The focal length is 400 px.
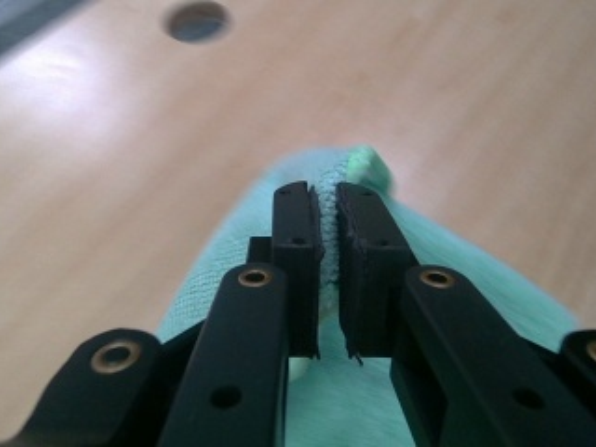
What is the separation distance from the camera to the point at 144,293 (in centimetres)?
21.1

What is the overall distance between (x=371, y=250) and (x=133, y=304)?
0.16 m

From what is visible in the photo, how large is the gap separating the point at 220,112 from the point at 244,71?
4.0cm

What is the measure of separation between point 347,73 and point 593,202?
172 millimetres

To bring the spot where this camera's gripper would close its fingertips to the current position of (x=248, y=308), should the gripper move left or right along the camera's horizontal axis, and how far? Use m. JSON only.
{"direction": "left", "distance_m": 0.018}

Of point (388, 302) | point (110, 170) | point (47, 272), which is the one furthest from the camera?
point (110, 170)

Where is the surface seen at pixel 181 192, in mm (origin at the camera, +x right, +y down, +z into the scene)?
(-69, -18, 239)

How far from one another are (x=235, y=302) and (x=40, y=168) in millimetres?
237

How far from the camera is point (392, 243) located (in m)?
0.09

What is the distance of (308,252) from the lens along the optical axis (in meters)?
0.09

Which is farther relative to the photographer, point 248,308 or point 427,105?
point 427,105

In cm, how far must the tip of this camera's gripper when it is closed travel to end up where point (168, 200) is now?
15.2

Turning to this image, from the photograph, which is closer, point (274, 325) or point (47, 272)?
point (274, 325)

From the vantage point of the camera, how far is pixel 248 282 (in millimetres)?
79

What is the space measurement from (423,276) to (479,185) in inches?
7.23

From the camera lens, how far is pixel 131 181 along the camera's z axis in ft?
0.80

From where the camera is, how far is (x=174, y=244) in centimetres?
22.3

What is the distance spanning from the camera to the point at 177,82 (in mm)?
279

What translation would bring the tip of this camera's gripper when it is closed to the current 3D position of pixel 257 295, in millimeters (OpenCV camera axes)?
(-17, 6, -40)

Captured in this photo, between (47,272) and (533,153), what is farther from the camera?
(533,153)

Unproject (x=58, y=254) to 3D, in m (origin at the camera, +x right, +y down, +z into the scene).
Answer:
(-0.133, 0.017, 0.221)

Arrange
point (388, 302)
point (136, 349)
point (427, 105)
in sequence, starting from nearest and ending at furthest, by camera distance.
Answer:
point (136, 349)
point (388, 302)
point (427, 105)

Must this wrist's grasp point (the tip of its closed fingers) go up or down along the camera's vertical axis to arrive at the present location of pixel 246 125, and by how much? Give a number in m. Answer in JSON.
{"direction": "up", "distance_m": 0.070}

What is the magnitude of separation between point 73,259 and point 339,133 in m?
0.17

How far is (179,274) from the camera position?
0.21 metres

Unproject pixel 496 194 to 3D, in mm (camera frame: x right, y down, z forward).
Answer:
(116, -17, 235)

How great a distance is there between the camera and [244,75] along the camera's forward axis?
0.28m
